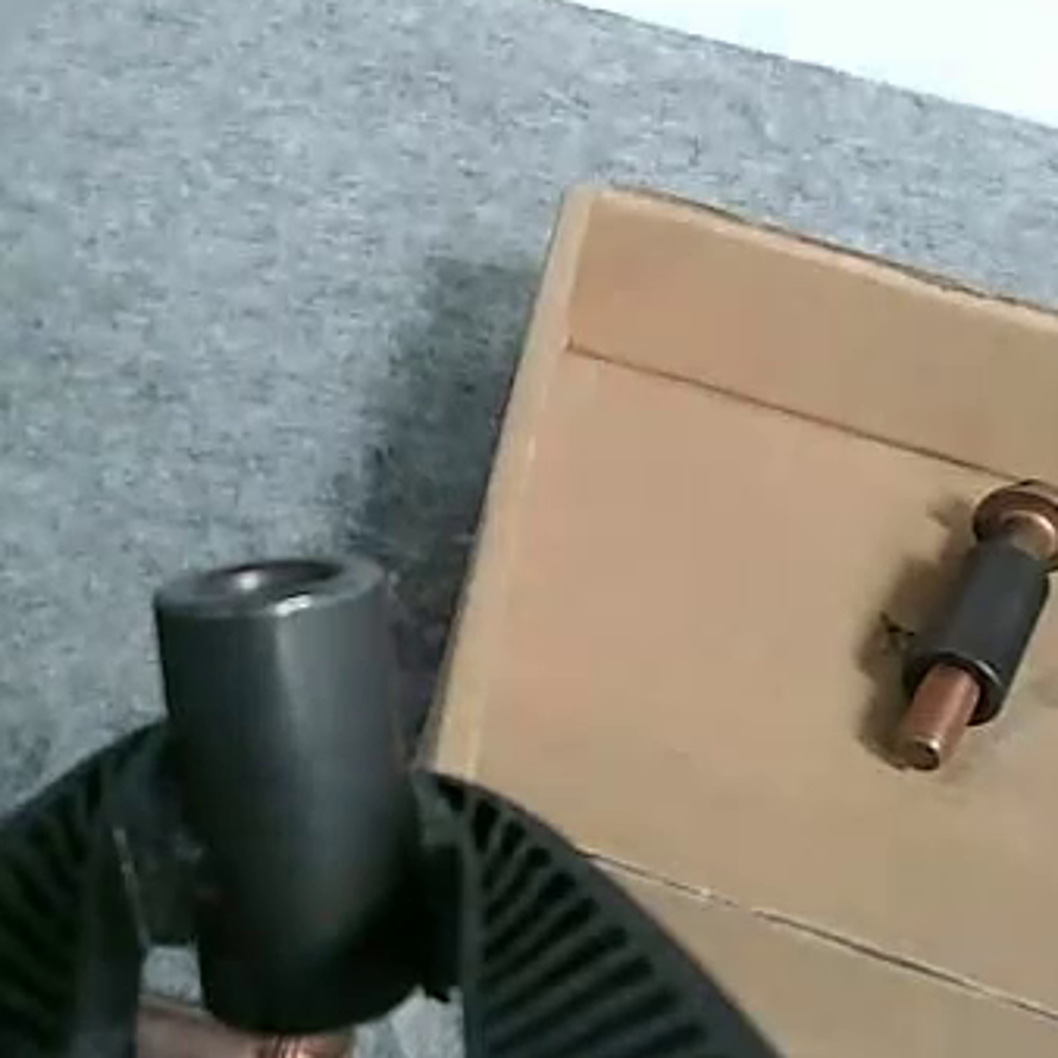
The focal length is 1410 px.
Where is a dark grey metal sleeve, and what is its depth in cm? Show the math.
Position in the image: (270, 649)
Edge pixels: (265, 565), (325, 1028)
Size in the image = sqrt((325 - 265)**2 + (1028 - 565)**2) = 467 px
True size ~ 3.8 cm
Distance from the camera = focal length * true size / size in the image = 1410 * 3.8 / 467 = 11.5 cm
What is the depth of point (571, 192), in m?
0.281
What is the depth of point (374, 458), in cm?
27.6
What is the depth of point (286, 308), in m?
0.303
